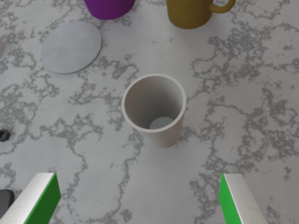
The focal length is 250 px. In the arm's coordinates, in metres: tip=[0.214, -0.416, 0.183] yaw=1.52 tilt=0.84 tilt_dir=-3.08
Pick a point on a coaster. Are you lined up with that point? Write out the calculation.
Coaster: at (71, 47)
Where the gripper would land if lowered vertically: (170, 205)
Offset right in the image ≈ -0.160 m
Offset up in the image ≈ 0.245 m
Image right, in the arm's axes = (cos(yaw), sin(yaw)) = (cos(1.52), sin(1.52)) = (0.051, 0.999)
Image up, in the arm's axes = (-sin(yaw), cos(yaw)) = (-0.999, 0.051)
Move = offset right × image right + offset up × image up = -0.160 × (0.051, 0.999) + 0.245 × (-0.999, 0.051) = (-0.253, -0.147) m
Target = tip + move = (0.214, -0.416) + (-0.253, -0.147) = (-0.039, -0.563) m
Length of the move = √((-0.253)² + (-0.147)²) = 0.293 m
Lined up (within 0.02 m)? 0.293 ≥ 0.02, so no
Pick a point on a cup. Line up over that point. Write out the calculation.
Cup: at (155, 108)
Where the gripper would land if lowered vertically: (170, 205)
Offset right in the image ≈ -0.015 m
Offset up in the image ≈ 0.115 m
Image right, in the arm's axes = (cos(yaw), sin(yaw)) = (cos(1.52), sin(1.52)) = (0.051, 0.999)
Image up, in the arm's axes = (-sin(yaw), cos(yaw)) = (-0.999, 0.051)
Move = offset right × image right + offset up × image up = -0.015 × (0.051, 0.999) + 0.115 × (-0.999, 0.051) = (-0.116, -0.009) m
Target = tip + move = (0.214, -0.416) + (-0.116, -0.009) = (0.098, -0.425) m
Length of the move = √((-0.116)² + (-0.009)²) = 0.116 m
Lined up before the move (within 0.02 m)? 0.116 ≥ 0.02, so no
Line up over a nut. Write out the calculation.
Nut: at (5, 136)
Where the gripper would land if lowered vertically: (170, 205)
Offset right in the image ≈ -0.235 m
Offset up in the image ≈ 0.094 m
Image right, in the arm's axes = (cos(yaw), sin(yaw)) = (cos(1.52), sin(1.52)) = (0.051, 0.999)
Image up, in the arm's axes = (-sin(yaw), cos(yaw)) = (-0.999, 0.051)
Move = offset right × image right + offset up × image up = -0.235 × (0.051, 0.999) + 0.094 × (-0.999, 0.051) = (-0.106, -0.230) m
Target = tip + move = (0.214, -0.416) + (-0.106, -0.230) = (0.108, -0.646) m
Length of the move = √((-0.106)² + (-0.230)²) = 0.253 m
Lined up before the move (within 0.02 m)? 0.253 ≥ 0.02, so no
